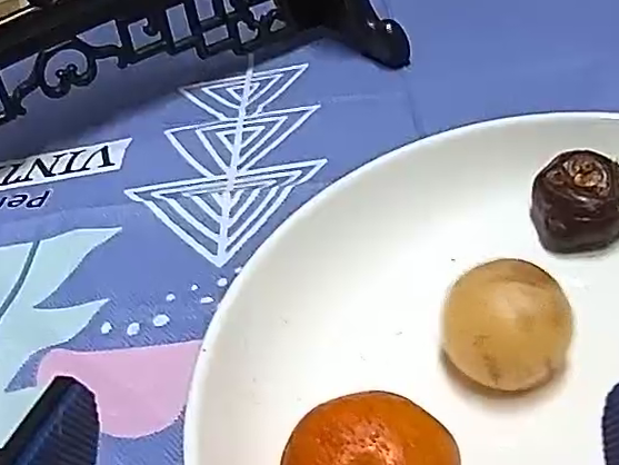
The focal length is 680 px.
Which half of the photo could be discarded by mistake without losing the part of the blue patterned cloth at pixel (581, 28), right or left? Left.
If you slide a sheet of paper up over the printed photo from its bottom edge, which of the dark wrinkled fruit at pixel (583, 203) or the pale beige fruit at pixel (506, 325) gets hidden first? The pale beige fruit.
Which way should I slide the crop box to centre the pale beige fruit at pixel (506, 325), left or right? Right.
Suppose the blue patterned cloth at pixel (581, 28) gets bumped rightward in the photo. Does that move it toward the centre? No.
